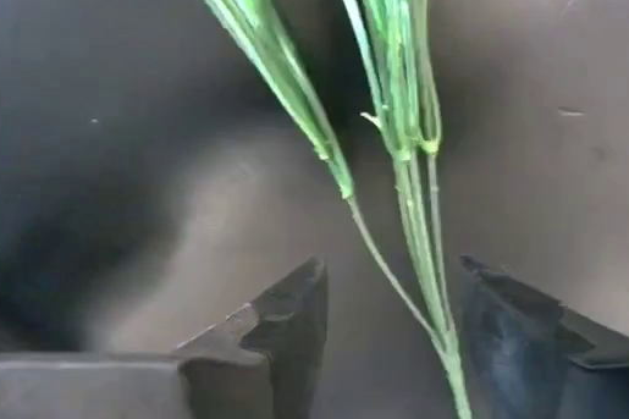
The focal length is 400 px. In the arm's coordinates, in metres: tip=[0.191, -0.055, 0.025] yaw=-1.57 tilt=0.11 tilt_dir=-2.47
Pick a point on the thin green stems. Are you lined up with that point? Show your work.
Thin green stems: pixel (404, 211)
Where the gripper would land: (379, 218)
Error right in the picture ~ 0.008 m
Error up in the picture ~ 0.004 m
Picture right, in the arm's axes = (cos(yaw), sin(yaw)) = (cos(-1.57), sin(-1.57)) = (0.001, -1.000)
Picture up, in the arm's axes = (-sin(yaw), cos(yaw)) = (1.000, 0.001)
Move = error right * picture right + error up * picture up = 0.008 * (0.001, -1.000) + 0.004 * (1.000, 0.001) = (0.004, -0.008) m
Goal = tip + move = (0.191, -0.055) + (0.004, -0.008) = (0.195, -0.063) m
Distance to move = sqrt(0.004**2 + (-0.008)**2) = 0.009 m
Lined up (within 0.02 m)? 0.009 < 0.02, so yes
